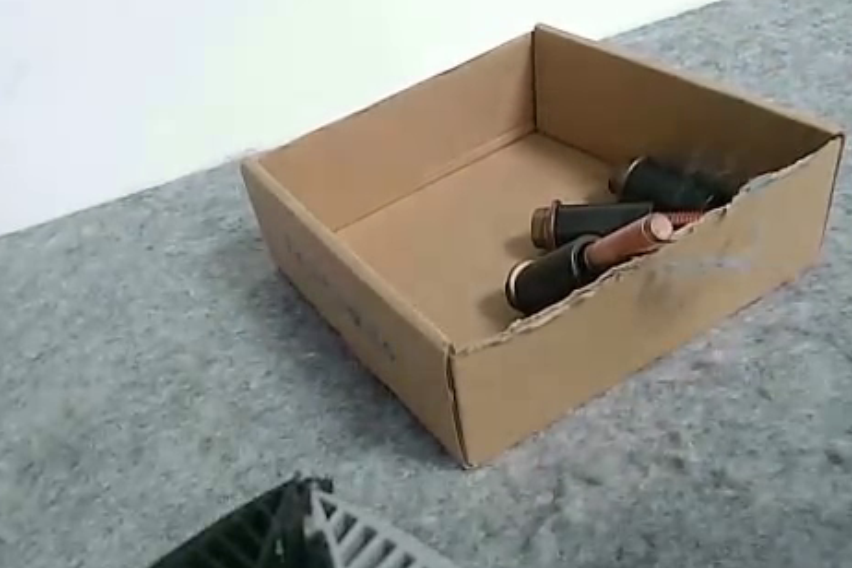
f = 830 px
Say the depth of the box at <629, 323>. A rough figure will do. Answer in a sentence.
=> The box at <629, 323> sits about 25 centimeters away.
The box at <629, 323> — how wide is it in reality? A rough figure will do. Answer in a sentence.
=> It measures about 16 centimeters.
